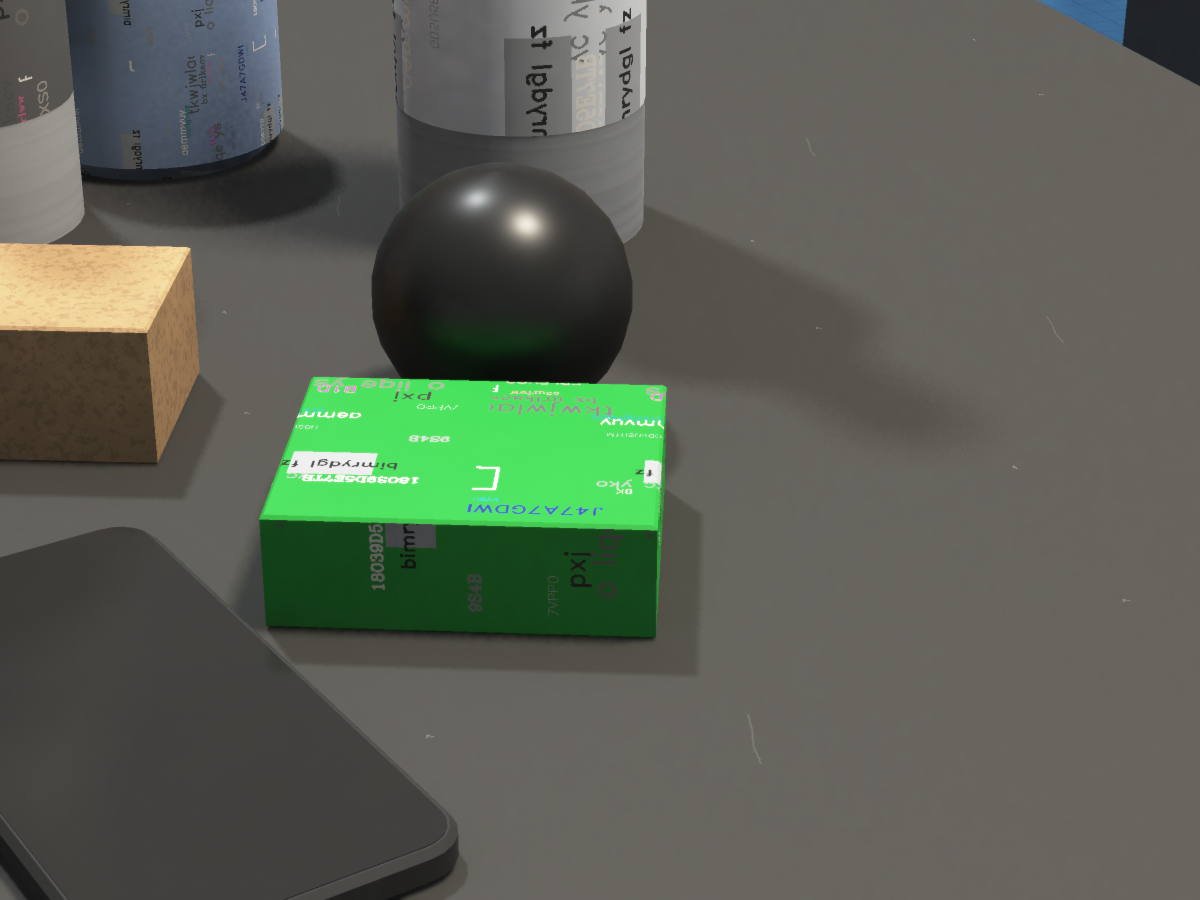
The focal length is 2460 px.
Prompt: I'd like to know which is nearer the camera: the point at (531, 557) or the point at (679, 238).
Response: Of the point at (531, 557) and the point at (679, 238), nearest the camera position is the point at (531, 557).

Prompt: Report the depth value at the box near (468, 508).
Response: The camera sees the box near (468, 508) at a depth of 534 millimeters.

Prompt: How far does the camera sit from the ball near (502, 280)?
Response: The ball near (502, 280) sits 595 millimeters from the camera.

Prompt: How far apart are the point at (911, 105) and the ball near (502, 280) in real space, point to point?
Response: Going straight from the point at (911, 105) to the ball near (502, 280) covers 317 millimeters.

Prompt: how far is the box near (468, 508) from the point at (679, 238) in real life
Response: Between the point at (679, 238) and the box near (468, 508), the distance is 240 millimeters.

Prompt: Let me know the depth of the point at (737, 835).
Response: From the look of it, the point at (737, 835) is 474 millimeters from the camera.

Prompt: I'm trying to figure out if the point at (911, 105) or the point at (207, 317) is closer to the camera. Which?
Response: For the point at (911, 105) versus the point at (207, 317), closer to the camera is the point at (207, 317).

